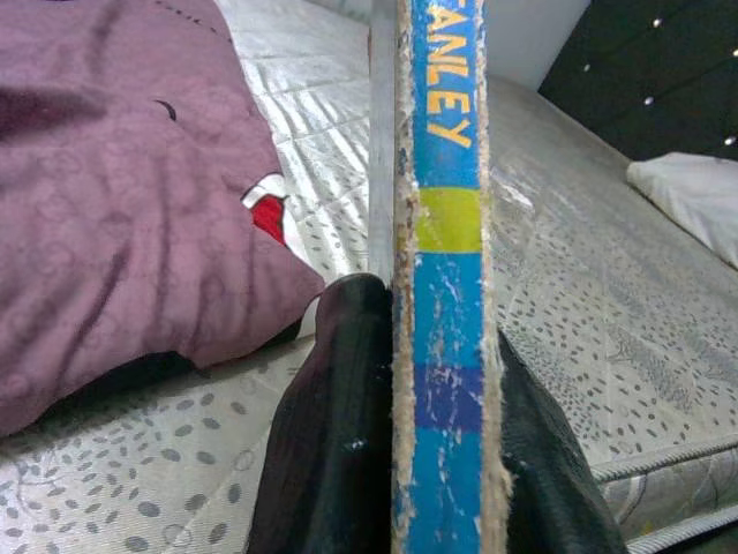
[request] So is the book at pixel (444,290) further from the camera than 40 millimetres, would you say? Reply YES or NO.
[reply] YES
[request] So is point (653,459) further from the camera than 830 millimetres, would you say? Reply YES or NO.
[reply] NO
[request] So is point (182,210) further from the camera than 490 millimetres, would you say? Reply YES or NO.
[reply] NO
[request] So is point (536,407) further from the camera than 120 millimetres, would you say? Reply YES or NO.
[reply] NO
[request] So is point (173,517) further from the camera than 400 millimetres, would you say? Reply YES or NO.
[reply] NO
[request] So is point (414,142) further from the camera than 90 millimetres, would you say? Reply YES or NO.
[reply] NO
